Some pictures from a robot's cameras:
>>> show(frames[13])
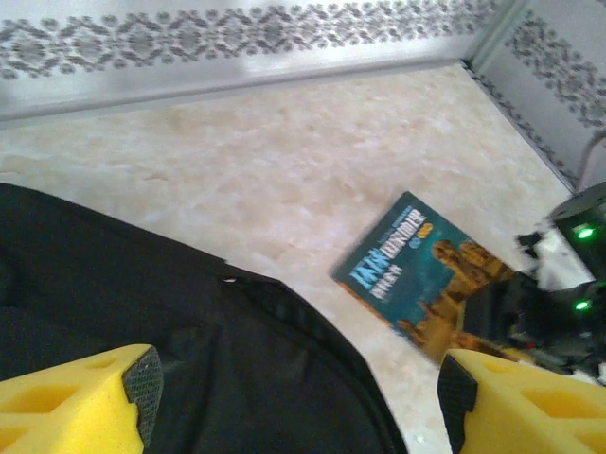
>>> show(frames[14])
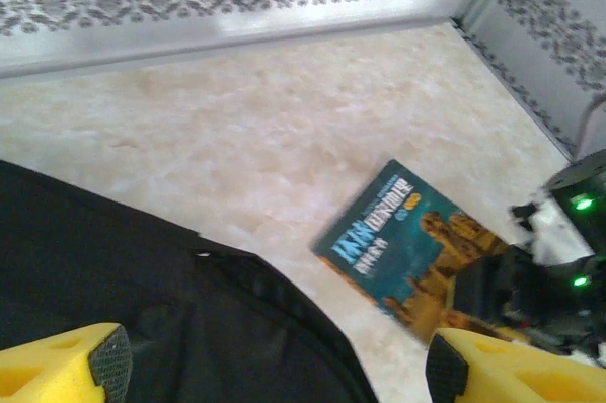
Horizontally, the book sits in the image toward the right.
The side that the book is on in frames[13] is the right.
